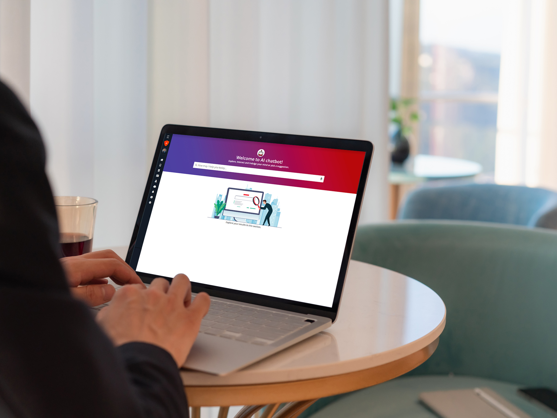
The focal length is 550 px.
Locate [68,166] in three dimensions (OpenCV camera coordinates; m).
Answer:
(-0.62, -0.12, 1.62)

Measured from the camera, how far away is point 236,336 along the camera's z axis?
2.16ft

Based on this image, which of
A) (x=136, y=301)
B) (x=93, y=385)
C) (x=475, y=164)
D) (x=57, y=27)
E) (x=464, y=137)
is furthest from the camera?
(x=464, y=137)

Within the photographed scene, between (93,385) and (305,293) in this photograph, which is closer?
(93,385)

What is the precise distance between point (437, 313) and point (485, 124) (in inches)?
152

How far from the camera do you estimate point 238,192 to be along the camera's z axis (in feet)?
2.80

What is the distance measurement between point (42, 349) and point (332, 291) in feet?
1.48

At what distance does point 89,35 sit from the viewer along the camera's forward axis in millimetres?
1612

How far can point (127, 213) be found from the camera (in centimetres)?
174

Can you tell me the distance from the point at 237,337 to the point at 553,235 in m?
0.93

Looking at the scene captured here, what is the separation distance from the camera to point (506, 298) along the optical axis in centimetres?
131

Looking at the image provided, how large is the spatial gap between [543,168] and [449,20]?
51.5 inches

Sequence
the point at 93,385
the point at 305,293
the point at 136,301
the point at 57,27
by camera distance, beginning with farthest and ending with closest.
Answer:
the point at 57,27 > the point at 305,293 > the point at 136,301 > the point at 93,385

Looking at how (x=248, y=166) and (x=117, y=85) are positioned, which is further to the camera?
(x=117, y=85)

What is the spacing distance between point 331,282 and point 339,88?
5.10 ft

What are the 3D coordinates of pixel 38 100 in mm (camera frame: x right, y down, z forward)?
(-683, -310, 1566)

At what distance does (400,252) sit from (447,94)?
3.23 metres

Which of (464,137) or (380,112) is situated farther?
(464,137)

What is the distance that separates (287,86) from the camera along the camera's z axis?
2024mm

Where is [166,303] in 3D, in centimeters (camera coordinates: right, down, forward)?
(-12, 10, 59)

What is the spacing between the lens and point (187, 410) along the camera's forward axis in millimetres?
479

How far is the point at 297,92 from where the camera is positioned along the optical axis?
207 centimetres

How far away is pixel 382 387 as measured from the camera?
1237 mm
